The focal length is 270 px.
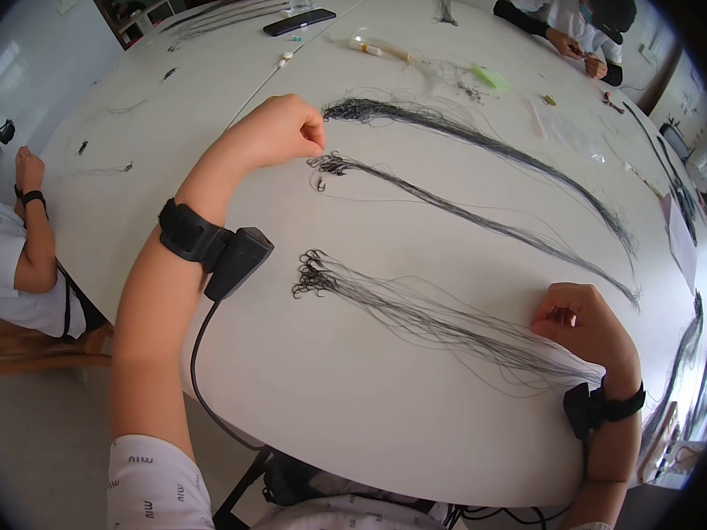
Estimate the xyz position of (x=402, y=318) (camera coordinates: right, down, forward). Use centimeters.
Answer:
(4.6, 4.9, 24.4)

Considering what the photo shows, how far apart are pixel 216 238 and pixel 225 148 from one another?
73mm

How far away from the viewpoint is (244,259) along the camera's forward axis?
0.20 m

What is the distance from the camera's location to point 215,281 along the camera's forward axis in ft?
0.67

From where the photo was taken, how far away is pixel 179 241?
171 mm

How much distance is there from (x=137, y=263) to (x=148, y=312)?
0.139 feet

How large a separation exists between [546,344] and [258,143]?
34.4 centimetres

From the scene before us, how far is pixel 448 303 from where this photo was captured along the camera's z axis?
0.813 feet

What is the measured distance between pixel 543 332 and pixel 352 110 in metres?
0.34

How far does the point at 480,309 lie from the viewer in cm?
24.5

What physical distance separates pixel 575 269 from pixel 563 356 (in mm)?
108

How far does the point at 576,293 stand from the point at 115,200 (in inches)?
24.04

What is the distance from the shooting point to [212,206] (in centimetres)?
18.4

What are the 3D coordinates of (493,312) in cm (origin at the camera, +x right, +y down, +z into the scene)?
(14.2, 4.7, 24.3)

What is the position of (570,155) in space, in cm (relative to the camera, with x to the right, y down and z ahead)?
(34.6, -17.0, 29.4)

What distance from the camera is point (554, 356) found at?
223mm

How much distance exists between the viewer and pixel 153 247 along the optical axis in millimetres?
174

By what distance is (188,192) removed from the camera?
0.17 meters
